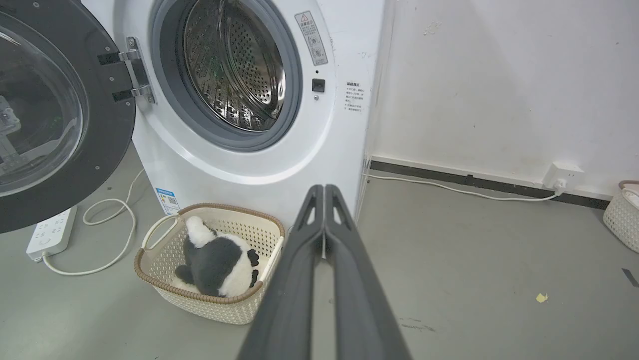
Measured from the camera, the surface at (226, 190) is 63 centimeters away.
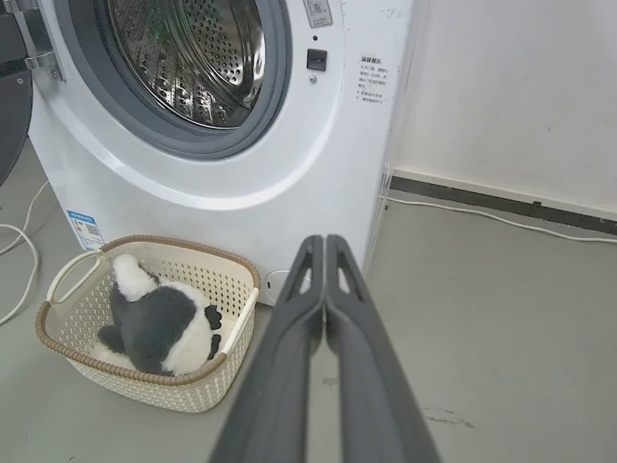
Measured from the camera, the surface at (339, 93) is 41 centimeters away.
